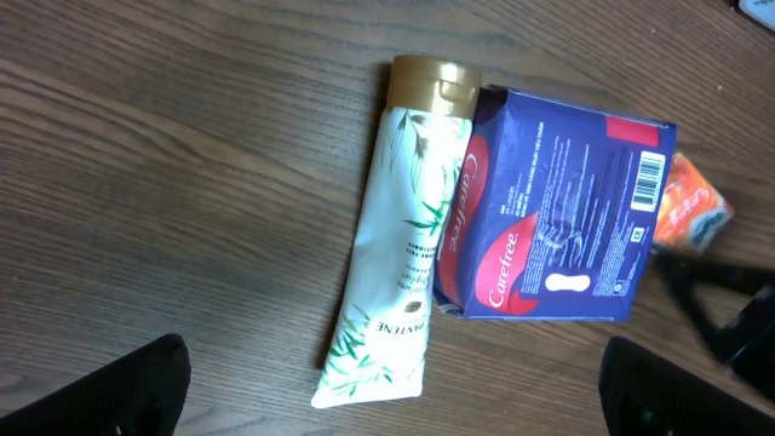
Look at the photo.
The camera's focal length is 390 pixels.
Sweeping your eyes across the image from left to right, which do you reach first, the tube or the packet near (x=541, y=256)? The tube.
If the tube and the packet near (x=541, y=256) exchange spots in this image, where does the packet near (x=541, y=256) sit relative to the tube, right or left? Left.
